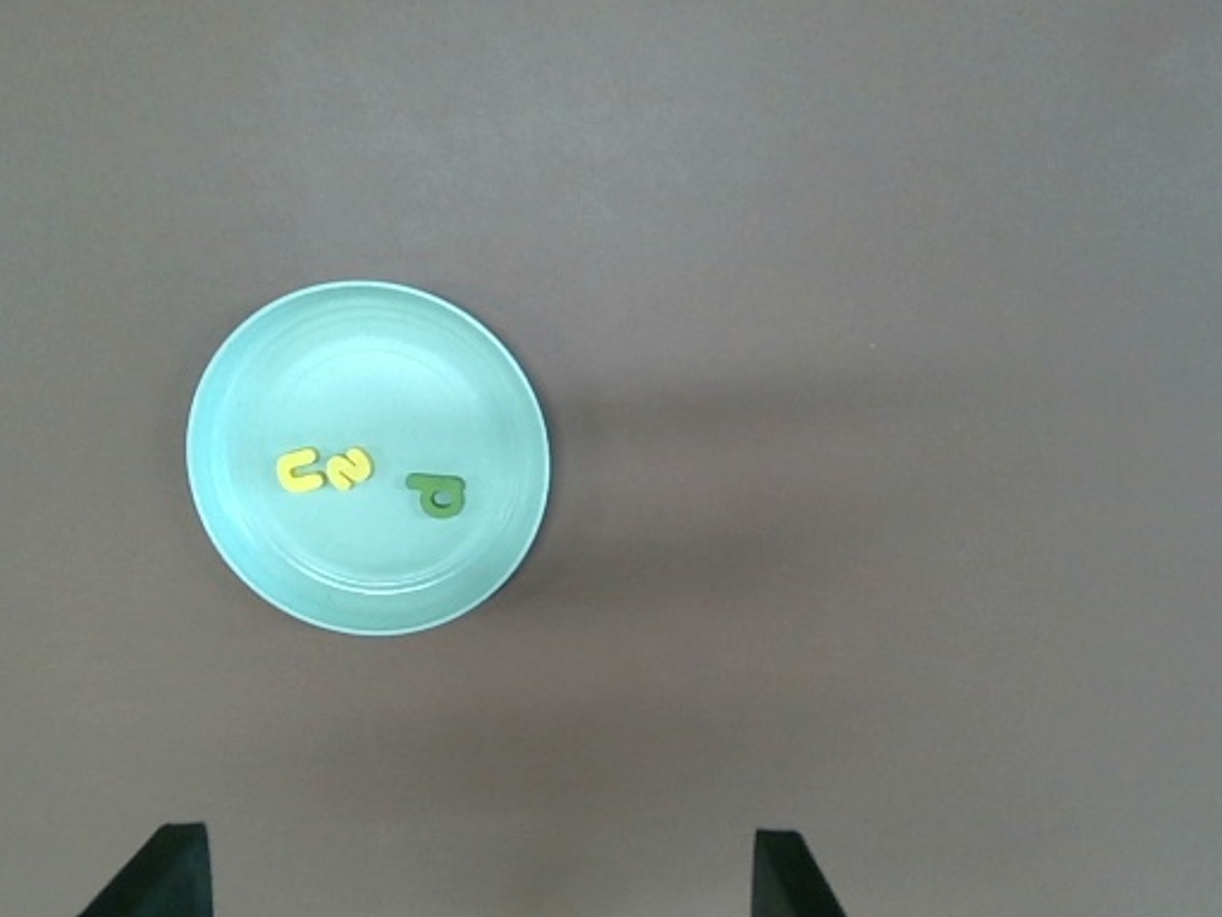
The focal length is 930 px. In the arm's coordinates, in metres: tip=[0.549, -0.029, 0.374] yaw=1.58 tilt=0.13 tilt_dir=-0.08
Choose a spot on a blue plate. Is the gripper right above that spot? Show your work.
Blue plate: pixel (368, 464)
Where the gripper would land: (533, 468)
Offset right in the image ≈ -0.094 m
Offset up in the image ≈ 0.001 m
Image right, in the arm's axes = (cos(yaw), sin(yaw)) = (cos(1.58), sin(1.58)) = (-0.009, 1.000)
Image up, in the arm's axes = (-sin(yaw), cos(yaw)) = (-1.000, -0.009)
Move = offset right * image right + offset up * image up = -0.094 * (-0.009, 1.000) + 0.001 * (-1.000, -0.009) = (0.000, -0.094) m
Goal = tip + move = (0.549, -0.029) + (0.000, -0.094) = (0.549, -0.123) m
Length of the move = sqrt(0.000^2 + (-0.094)^2) = 0.094 m
Lined up (within 0.02 m)? 0.094 >= 0.02, so no
